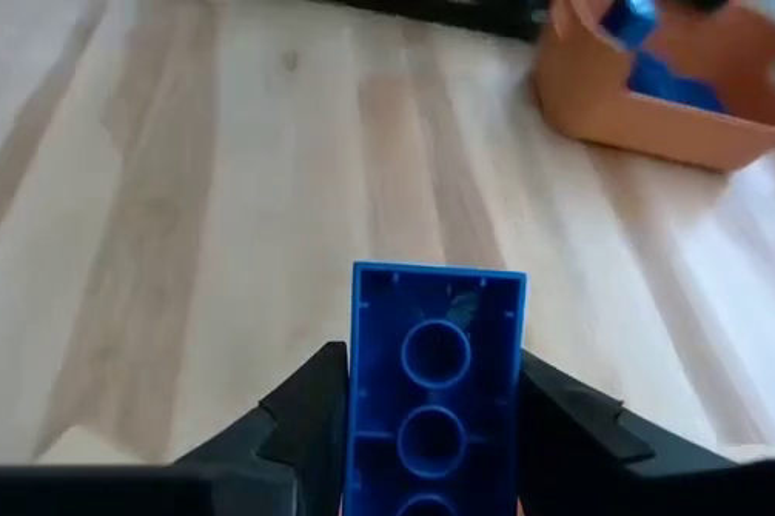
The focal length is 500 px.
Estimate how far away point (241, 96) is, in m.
0.324
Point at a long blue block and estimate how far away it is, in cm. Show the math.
Pixel: (435, 314)
Edge pixels: (350, 407), (514, 413)
Size in the image = sqrt((514 - 350)**2 + (413 - 407)**2) = 164 px
True size ~ 2.9 cm
Depth = focal length * true size / size in the image = 500 * 2.9 / 164 = 8.8 cm
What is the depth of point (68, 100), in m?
0.287
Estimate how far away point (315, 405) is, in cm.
7.6
